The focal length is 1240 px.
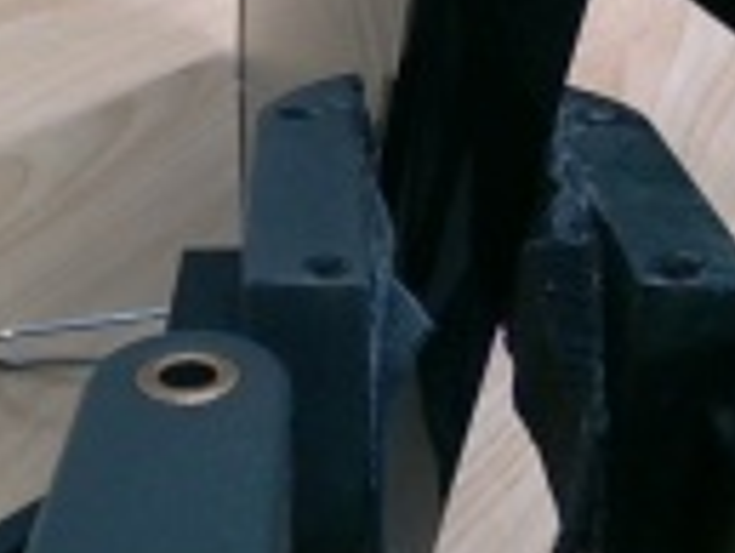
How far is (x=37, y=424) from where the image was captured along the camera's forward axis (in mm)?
328

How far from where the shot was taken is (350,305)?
8.0 centimetres

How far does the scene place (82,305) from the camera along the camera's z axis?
358 millimetres

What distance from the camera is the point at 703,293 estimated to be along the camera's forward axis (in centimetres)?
7.8

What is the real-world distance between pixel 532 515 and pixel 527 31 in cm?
31.1

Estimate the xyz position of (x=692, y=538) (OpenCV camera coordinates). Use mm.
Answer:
(21, 17, 85)

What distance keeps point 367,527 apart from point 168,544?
0.078 ft

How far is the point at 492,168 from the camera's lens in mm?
88

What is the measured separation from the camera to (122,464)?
0.067 meters

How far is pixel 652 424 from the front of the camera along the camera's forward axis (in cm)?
8.1

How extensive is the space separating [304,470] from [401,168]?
0.023 meters

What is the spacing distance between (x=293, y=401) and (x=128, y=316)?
0.939 ft

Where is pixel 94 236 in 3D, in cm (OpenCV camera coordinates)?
(-8.4, -1.3, 37.6)

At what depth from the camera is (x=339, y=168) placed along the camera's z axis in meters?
0.094

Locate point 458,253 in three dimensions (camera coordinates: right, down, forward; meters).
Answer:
(0.007, -0.002, 0.092)

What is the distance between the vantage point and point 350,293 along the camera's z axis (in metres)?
0.080
